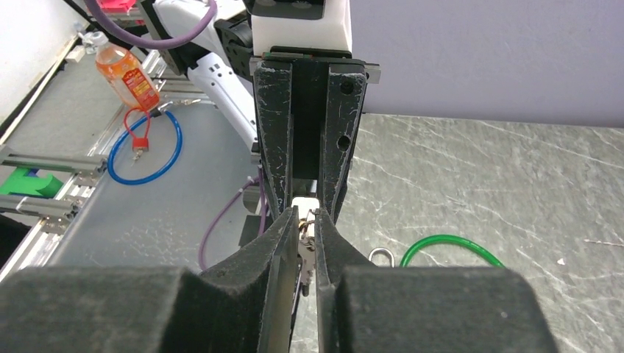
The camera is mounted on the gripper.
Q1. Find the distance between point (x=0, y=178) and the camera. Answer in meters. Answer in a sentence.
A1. The estimated depth of point (x=0, y=178) from the camera is 0.760 meters.

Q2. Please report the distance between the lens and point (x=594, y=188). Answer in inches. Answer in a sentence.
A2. Looking through the camera, point (x=594, y=188) is about 24.1 inches away.

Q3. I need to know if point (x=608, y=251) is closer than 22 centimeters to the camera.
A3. no

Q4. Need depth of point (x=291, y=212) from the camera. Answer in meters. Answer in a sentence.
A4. Point (x=291, y=212) sits 0.134 meters from the camera.

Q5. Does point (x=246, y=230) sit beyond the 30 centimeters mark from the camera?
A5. yes

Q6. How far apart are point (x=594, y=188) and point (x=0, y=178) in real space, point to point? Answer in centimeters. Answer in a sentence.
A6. The vector from point (x=594, y=188) to point (x=0, y=178) has a length of 130.6 centimeters.

